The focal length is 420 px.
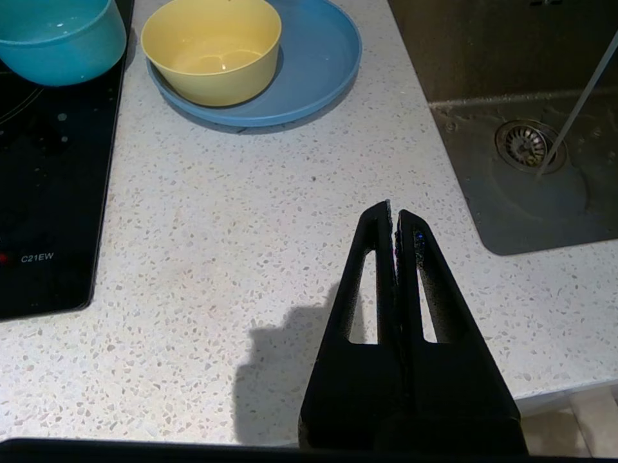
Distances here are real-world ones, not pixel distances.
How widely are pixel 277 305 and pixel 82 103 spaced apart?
26.7cm

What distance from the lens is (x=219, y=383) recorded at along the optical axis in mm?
263

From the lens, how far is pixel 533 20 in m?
0.578

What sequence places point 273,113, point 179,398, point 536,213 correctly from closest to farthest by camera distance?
point 179,398 → point 273,113 → point 536,213

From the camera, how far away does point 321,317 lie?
0.282 m

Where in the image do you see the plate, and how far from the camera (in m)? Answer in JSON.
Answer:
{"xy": [322, 57], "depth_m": 0.406}

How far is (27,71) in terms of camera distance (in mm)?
378

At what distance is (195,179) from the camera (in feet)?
1.133

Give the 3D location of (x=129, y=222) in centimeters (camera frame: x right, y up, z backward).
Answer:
(-13.5, 0.6, -32.7)

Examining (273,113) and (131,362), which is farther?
(273,113)

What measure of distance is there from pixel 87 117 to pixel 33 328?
19.0 cm

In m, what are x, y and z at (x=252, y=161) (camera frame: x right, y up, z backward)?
(-0.045, 0.058, -0.353)

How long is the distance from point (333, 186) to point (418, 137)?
94 mm

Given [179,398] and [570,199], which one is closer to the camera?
[179,398]

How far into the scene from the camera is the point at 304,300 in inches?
11.39

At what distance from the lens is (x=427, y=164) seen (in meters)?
0.346

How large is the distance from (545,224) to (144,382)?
21.96 inches

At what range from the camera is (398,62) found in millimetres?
411
